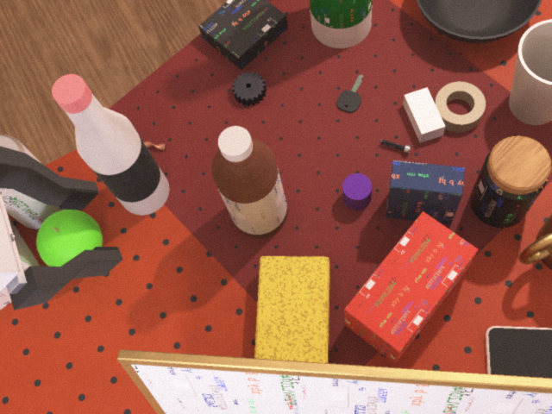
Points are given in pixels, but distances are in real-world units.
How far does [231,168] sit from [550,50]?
1.274ft

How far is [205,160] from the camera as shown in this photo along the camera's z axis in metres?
0.806

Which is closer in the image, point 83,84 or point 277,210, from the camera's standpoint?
point 83,84

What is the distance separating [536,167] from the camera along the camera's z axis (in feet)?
2.111

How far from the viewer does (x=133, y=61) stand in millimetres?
1850

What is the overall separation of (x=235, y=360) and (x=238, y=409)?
0.100 meters

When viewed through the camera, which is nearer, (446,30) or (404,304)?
(404,304)

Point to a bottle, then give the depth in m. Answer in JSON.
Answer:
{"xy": [249, 184], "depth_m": 0.637}

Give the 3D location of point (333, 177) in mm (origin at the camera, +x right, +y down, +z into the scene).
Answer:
(67, -35, 780)

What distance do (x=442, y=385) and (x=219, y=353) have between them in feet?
0.979

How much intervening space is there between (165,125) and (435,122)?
1.065ft

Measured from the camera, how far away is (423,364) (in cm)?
69.3

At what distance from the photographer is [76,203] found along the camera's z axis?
494 mm

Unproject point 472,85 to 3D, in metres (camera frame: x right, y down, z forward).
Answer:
(0.229, -0.141, 0.783)

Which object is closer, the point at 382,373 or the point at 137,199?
the point at 382,373

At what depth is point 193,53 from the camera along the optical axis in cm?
86.4

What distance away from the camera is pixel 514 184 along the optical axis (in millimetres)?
640

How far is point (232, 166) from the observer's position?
0.623m
